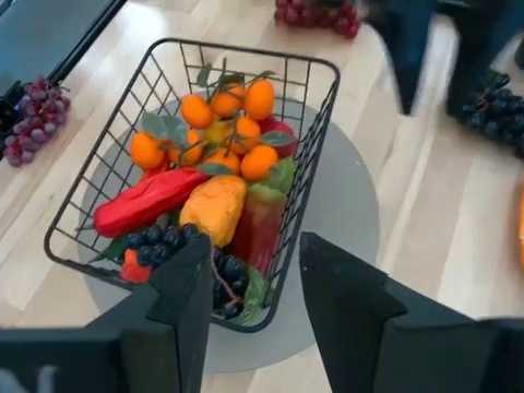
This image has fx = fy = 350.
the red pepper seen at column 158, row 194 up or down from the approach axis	down
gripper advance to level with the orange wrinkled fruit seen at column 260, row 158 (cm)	28
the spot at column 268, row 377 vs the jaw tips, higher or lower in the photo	lower
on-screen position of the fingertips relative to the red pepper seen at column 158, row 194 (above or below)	below
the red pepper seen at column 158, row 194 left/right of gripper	left
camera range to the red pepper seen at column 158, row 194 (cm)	37
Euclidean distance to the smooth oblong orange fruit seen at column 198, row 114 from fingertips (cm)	33
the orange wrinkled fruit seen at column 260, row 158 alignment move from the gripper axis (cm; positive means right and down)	+3, +4
